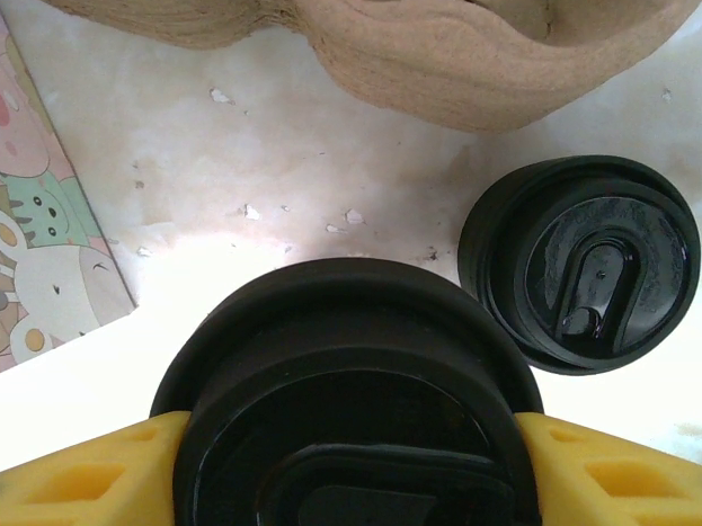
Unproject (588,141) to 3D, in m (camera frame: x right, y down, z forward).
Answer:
(0.108, -0.055, 0.200)

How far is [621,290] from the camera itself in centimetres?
16.4

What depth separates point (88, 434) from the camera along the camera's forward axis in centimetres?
22.2

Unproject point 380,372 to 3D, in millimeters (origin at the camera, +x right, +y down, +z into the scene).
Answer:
(5, 19, 77)

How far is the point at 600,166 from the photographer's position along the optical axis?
16.6cm

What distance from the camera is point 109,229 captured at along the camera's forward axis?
210 mm

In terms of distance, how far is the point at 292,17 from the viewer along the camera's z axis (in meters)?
0.148

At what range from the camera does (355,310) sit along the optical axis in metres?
0.087

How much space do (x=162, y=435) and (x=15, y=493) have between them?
0.073ft

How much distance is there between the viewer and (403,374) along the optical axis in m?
0.075

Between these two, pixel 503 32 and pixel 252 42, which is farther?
pixel 252 42

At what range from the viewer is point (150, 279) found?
212mm

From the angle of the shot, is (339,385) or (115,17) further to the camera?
(115,17)

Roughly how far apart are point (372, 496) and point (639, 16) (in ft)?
0.391

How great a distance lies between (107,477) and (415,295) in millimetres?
61

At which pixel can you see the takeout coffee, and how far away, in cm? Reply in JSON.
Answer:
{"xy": [347, 377], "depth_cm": 7.7}

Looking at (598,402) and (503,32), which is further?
(598,402)

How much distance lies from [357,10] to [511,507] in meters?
0.112
